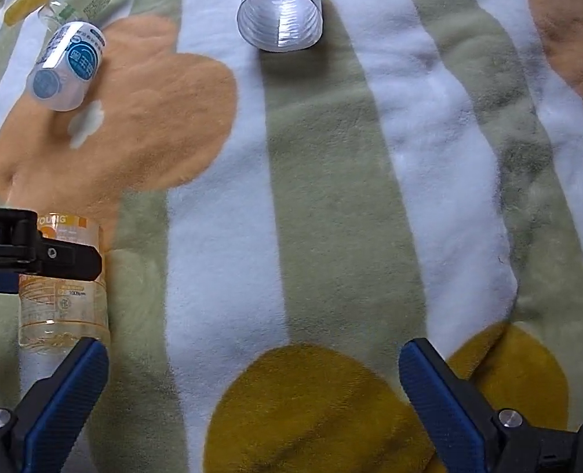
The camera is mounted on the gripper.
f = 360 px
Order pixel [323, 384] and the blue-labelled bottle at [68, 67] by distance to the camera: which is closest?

Pixel [323, 384].

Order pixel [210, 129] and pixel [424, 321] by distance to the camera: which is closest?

Pixel [424, 321].

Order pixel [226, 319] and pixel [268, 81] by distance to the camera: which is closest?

Pixel [226, 319].

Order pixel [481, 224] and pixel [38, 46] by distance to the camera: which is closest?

Pixel [481, 224].

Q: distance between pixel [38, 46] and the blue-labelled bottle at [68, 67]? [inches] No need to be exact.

Roughly 7 inches.

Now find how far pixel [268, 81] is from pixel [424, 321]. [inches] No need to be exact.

About 7 inches apart.

